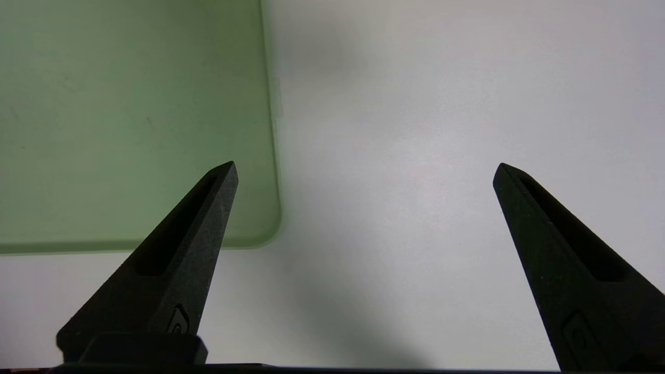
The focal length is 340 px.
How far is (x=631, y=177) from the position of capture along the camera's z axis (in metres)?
0.287

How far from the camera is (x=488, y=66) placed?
26.5cm

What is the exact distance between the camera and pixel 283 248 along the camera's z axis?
1.028 feet

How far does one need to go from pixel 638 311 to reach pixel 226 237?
11.50 inches

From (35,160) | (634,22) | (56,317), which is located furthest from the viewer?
(56,317)

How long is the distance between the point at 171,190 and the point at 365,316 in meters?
0.217

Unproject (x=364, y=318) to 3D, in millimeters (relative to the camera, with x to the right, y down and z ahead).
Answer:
(30, 128, 333)

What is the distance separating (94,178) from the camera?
0.969 feet

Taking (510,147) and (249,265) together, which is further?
(249,265)

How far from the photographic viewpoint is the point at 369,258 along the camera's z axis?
0.314m

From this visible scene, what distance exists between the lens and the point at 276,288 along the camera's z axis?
32.6 cm

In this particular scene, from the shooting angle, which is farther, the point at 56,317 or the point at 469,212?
the point at 56,317

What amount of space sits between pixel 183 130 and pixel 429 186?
0.215 m

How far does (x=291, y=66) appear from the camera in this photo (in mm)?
268

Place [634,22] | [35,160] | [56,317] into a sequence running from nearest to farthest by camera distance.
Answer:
[634,22]
[35,160]
[56,317]

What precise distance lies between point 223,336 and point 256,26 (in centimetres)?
29.4

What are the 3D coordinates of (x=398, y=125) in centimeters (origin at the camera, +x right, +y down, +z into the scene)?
(5.3, -5.3, 27.9)

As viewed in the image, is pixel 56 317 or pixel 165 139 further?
pixel 56 317

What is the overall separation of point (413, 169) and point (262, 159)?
0.424ft

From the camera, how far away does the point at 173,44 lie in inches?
10.35

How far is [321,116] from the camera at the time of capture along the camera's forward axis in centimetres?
27.8

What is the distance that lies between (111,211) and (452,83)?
1.040ft

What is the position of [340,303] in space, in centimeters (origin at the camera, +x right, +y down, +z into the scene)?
(0.5, 11.1, 32.9)
